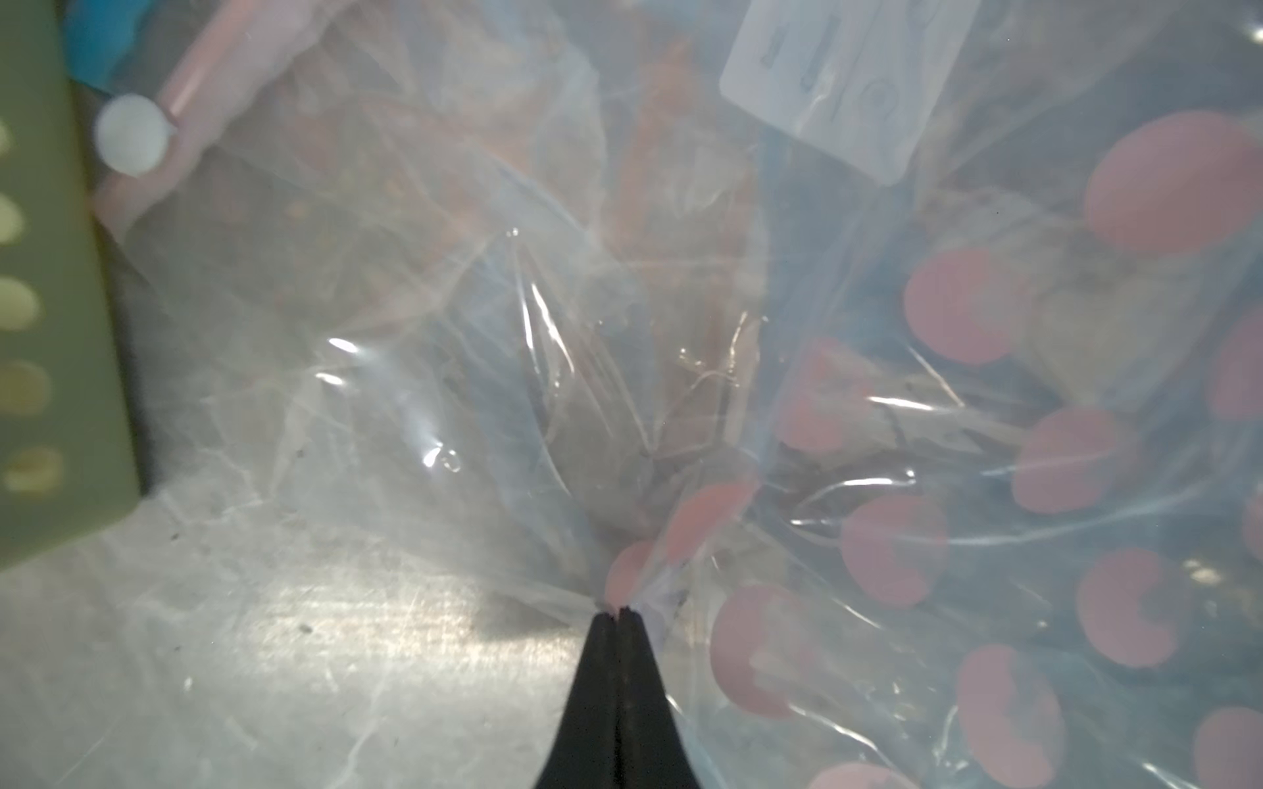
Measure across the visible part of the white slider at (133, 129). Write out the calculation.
Actual size ≈ 1.7 cm
Edge pixels: (113, 170), (148, 99)
Size in the image = sqrt((148 - 113)^2 + (170 - 99)^2) = 79 px
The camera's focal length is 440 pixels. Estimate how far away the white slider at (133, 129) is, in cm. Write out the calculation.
Depth = focal length * actual size / size in the image = 440 * 1.7 / 79 = 9.5 cm
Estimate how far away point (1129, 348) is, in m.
0.12
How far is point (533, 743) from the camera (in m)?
0.12
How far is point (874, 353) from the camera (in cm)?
11.6
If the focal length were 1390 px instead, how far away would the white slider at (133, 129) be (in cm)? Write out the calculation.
Depth = focal length * actual size / size in the image = 1390 * 1.7 / 79 = 29.9 cm
